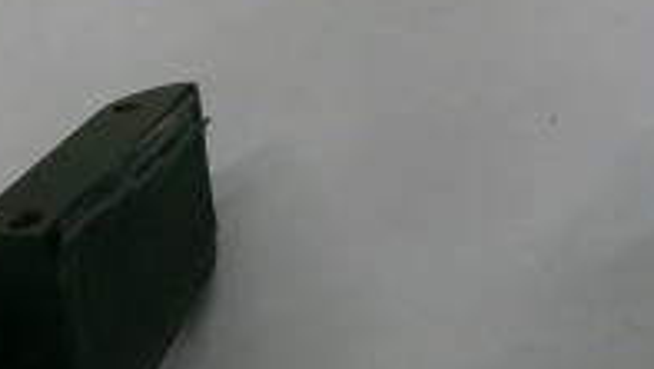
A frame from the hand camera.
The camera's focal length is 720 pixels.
Looking through the camera, the point at column 416, row 287 is about 102 mm away.
The z-distance from the camera to the point at column 400, row 257 is 104 mm.
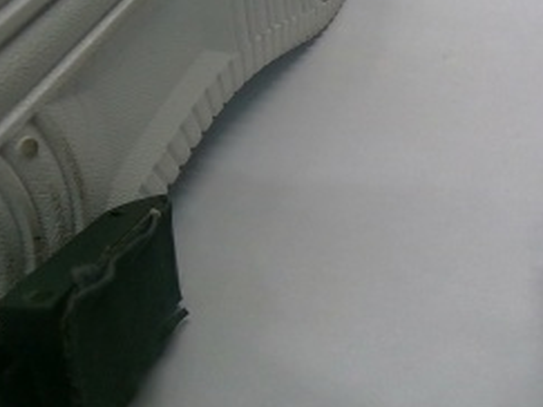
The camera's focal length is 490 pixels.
Looking through the camera, the point at column 135, row 119 is about 100 mm away.
The z-distance from the camera to the point at column 494, row 92 is 138 mm.
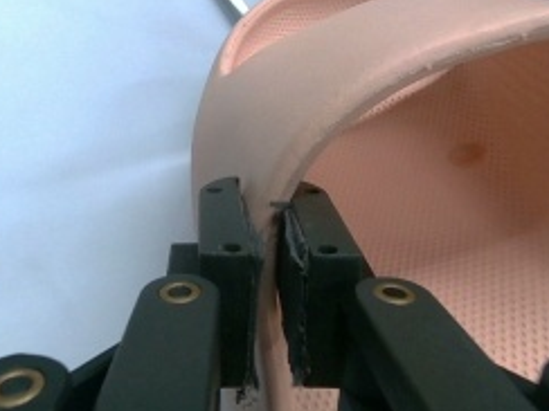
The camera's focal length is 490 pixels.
Looking through the camera, the point at column 109, row 140 is about 231 mm away.
The z-distance from the camera to the point at column 86, row 117 is 237 mm.
